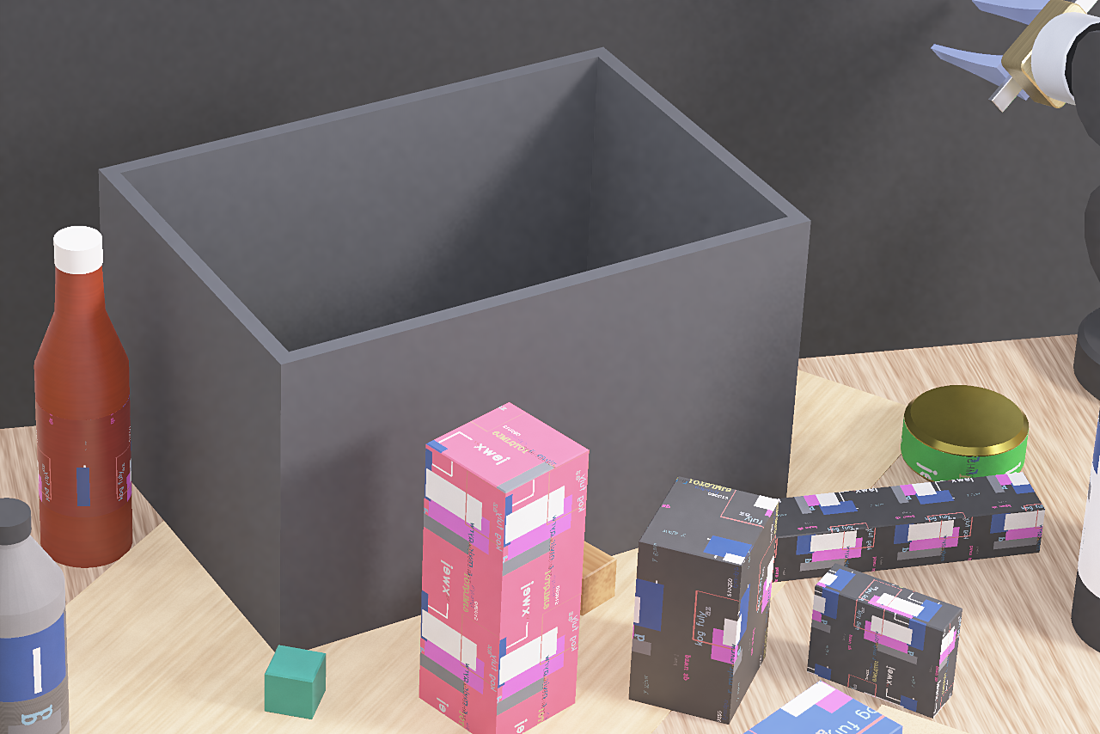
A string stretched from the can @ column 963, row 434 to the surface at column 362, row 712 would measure 0.48 meters.
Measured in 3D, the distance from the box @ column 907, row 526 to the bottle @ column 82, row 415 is 0.54 meters.
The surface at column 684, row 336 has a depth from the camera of 2.52 meters.
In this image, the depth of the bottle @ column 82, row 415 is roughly 2.49 meters.
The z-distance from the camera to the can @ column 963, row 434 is 2.66 meters.
